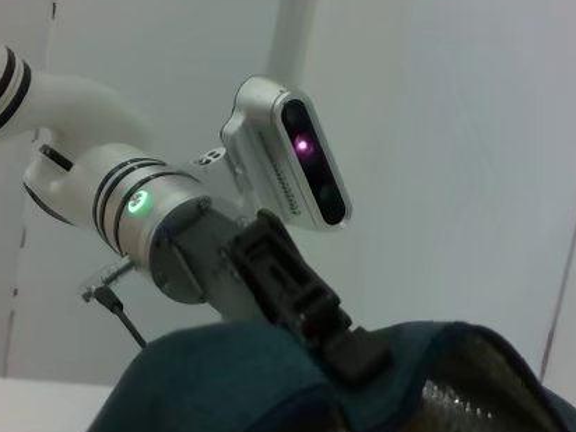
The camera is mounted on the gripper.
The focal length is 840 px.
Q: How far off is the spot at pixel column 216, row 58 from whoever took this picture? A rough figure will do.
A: The spot at pixel column 216, row 58 sits about 143 cm away.
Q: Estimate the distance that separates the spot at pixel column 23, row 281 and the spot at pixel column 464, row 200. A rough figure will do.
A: They're about 107 cm apart.
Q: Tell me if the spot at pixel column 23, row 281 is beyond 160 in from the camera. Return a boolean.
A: False
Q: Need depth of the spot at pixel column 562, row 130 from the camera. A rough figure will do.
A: About 69 cm.
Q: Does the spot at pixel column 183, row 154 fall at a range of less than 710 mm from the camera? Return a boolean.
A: False
